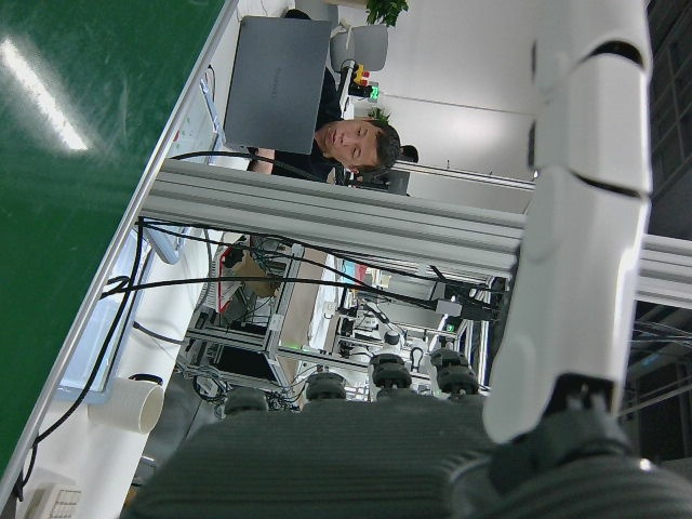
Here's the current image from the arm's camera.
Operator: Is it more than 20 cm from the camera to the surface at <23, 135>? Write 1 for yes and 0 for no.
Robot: 1
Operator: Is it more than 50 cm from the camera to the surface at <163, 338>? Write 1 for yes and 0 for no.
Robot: 1
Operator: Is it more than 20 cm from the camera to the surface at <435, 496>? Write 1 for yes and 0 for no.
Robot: 0
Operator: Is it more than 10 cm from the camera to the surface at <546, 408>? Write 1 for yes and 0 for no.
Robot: 0
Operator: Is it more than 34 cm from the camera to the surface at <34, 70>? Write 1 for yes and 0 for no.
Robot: 0
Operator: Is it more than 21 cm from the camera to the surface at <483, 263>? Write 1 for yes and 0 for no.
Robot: 1
